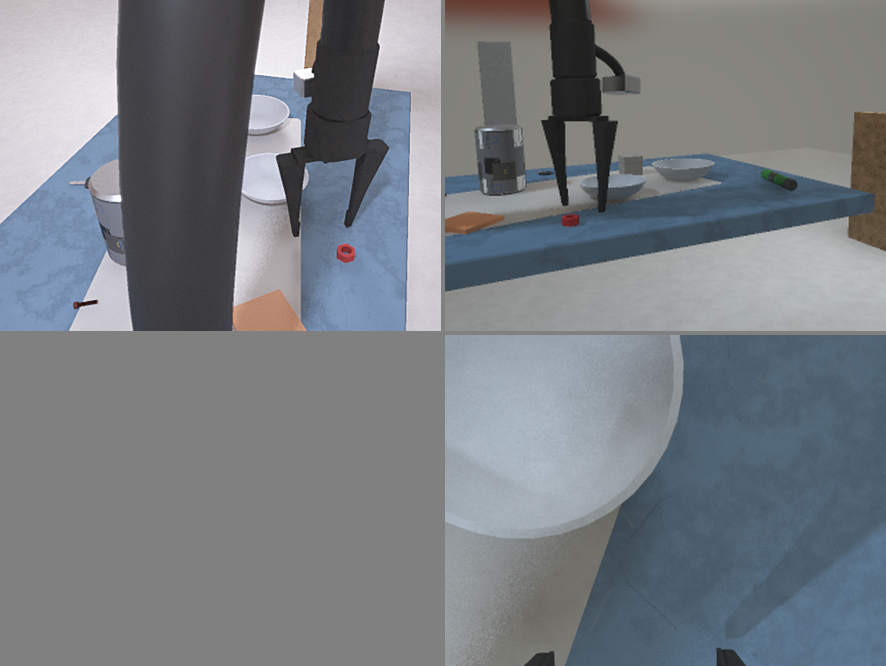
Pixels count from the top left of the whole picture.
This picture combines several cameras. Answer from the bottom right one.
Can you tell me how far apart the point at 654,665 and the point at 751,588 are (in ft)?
0.163

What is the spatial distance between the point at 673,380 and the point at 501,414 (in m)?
0.066

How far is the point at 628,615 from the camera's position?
0.163 metres

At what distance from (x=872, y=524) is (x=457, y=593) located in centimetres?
16.5

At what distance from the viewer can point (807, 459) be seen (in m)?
0.157

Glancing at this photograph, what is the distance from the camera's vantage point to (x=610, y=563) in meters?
0.160

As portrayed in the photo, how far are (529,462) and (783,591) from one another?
0.361 feet

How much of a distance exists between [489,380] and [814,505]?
13.0cm

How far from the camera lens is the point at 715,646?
0.541 feet

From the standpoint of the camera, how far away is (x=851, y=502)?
159 millimetres

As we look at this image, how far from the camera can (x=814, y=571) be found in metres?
0.162

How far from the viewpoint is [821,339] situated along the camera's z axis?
152mm

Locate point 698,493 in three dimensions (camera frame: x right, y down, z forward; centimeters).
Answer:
(1.3, -0.3, 15.8)

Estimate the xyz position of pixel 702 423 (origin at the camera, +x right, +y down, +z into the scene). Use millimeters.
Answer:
(14, -29, 155)

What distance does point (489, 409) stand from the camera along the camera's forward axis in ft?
0.489

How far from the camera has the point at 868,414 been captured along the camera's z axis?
15.5 centimetres

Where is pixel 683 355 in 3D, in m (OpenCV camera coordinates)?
(0.007, -0.054, 0.152)
